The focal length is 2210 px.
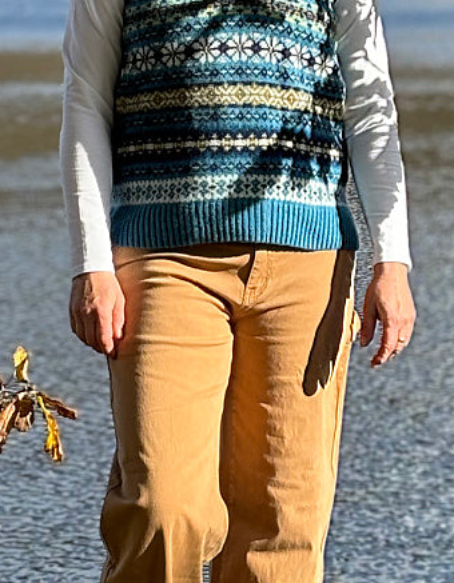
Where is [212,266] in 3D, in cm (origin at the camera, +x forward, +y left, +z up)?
(384, 2, 4)

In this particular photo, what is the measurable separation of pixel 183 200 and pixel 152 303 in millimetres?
189

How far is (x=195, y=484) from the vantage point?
379 cm

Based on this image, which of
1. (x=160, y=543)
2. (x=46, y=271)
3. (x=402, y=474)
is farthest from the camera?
(x=46, y=271)

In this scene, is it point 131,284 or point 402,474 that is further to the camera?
point 402,474

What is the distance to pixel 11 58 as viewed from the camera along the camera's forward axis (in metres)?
29.0

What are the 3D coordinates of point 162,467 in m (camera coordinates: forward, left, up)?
(3.76, 0.11, -0.30)

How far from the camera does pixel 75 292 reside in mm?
3831

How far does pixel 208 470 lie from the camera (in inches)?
150

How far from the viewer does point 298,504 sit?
393 cm

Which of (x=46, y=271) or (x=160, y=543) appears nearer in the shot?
(x=160, y=543)

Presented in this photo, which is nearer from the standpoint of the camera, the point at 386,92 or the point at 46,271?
the point at 386,92

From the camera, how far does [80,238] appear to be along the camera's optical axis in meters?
3.83

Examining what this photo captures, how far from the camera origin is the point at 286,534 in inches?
155

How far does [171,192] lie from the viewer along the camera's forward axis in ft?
12.6

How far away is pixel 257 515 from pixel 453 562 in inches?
95.4

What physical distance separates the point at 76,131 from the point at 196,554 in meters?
0.76

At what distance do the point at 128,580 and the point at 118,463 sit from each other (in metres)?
0.20

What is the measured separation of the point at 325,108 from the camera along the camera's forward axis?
3.95m

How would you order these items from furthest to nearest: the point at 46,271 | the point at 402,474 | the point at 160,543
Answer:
the point at 46,271, the point at 402,474, the point at 160,543

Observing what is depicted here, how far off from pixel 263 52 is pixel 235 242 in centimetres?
33

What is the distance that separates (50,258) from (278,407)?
7944 millimetres

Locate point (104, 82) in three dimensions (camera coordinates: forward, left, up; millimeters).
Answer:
(3870, 214, 368)
